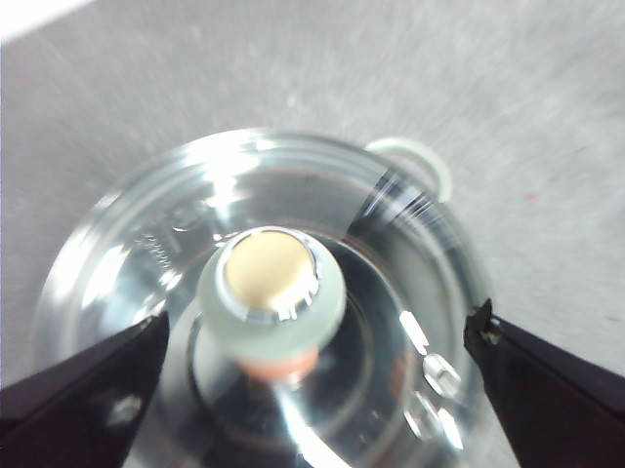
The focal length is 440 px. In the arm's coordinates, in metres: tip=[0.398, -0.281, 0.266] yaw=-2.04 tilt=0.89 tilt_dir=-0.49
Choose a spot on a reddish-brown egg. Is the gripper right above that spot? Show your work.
Reddish-brown egg: at (277, 367)
Spot straight below the gripper: (313, 432)
Offset right in the image ≈ -0.018 m
Offset up in the image ≈ 0.008 m
Image right, in the arm's axes = (cos(yaw), sin(yaw)) = (cos(-2.04), sin(-2.04)) = (-0.452, -0.892)
Image up, in the arm's axes = (-sin(yaw), cos(yaw)) = (0.892, -0.452)
Move = offset right · image right + offset up · image up = -0.018 · (-0.452, -0.892) + 0.008 · (0.892, -0.452) = (0.015, 0.012) m
Goal = tip + move = (0.398, -0.281) + (0.015, 0.012) = (0.413, -0.269) m
Length of the move = √(0.015² + 0.012²) = 0.019 m
Lined up (within 0.02 m)? 0.019 < 0.02, so yes
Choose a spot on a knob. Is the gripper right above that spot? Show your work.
Knob: at (271, 286)
Spot straight below the gripper: (313, 432)
Offset right in the image ≈ -0.019 m
Offset up in the image ≈ 0.034 m
Image right, in the arm's axes = (cos(yaw), sin(yaw)) = (cos(-2.04), sin(-2.04)) = (-0.452, -0.892)
Image up, in the arm's axes = (-sin(yaw), cos(yaw)) = (0.892, -0.452)
Move = offset right · image right + offset up · image up = -0.019 · (-0.452, -0.892) + 0.034 · (0.892, -0.452) = (0.039, 0.002) m
Goal = tip + move = (0.398, -0.281) + (0.039, 0.002) = (0.437, -0.279) m
Length of the move = √(0.039² + 0.002²) = 0.039 m
Lined up (within 0.02 m)? 0.039 ≥ 0.02, so no
